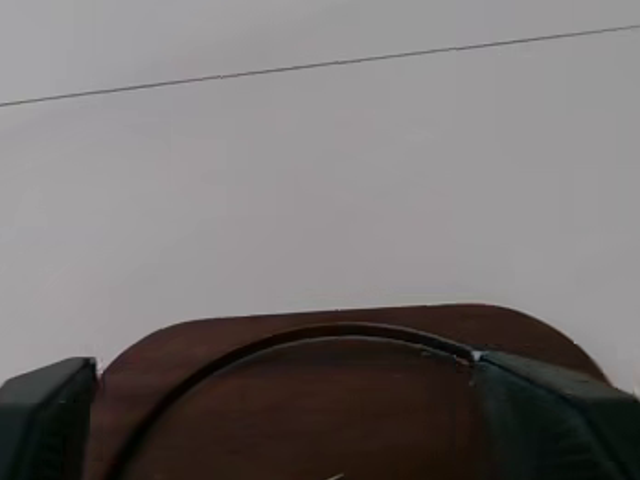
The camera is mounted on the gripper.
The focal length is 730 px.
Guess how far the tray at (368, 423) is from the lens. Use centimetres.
14
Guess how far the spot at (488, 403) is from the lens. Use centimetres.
10
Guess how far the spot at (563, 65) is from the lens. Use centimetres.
23
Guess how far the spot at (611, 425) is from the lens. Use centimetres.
8
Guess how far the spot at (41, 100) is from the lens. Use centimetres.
22
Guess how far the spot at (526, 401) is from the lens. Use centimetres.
9
